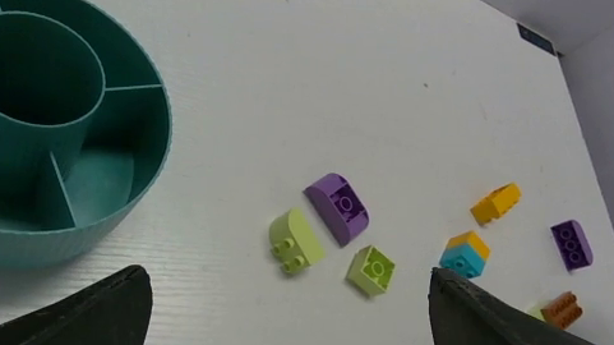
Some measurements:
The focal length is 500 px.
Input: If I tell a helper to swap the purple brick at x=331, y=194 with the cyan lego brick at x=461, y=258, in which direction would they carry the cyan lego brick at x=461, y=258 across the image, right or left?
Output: Left.
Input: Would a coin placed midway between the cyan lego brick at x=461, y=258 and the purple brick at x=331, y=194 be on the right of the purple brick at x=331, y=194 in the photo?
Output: Yes.
